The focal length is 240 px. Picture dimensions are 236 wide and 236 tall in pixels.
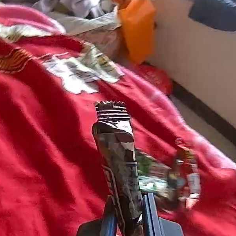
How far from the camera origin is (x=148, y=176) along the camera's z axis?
242 millimetres

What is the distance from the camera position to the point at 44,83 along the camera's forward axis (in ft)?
0.98

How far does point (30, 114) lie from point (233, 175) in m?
0.27

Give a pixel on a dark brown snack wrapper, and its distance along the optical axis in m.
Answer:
(117, 164), 0.100 m

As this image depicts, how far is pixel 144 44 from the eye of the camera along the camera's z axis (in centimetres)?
144.5

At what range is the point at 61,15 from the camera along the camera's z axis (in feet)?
3.94

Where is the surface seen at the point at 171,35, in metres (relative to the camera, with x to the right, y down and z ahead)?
(0.349, -0.554, 1.526)

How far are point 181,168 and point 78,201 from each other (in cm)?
12.2

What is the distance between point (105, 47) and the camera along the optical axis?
133.1 cm

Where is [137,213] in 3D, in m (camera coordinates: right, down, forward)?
(0.009, 0.043, 0.102)

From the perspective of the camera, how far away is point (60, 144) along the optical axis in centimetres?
24.7

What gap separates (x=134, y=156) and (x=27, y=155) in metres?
0.15

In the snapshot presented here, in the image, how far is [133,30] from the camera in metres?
1.33

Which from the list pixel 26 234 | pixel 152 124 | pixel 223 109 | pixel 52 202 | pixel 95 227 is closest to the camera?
pixel 95 227

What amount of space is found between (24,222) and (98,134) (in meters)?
0.12

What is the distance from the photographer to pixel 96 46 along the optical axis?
130.2 cm

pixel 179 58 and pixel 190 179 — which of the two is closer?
pixel 190 179

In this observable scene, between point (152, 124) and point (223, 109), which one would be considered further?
point (223, 109)
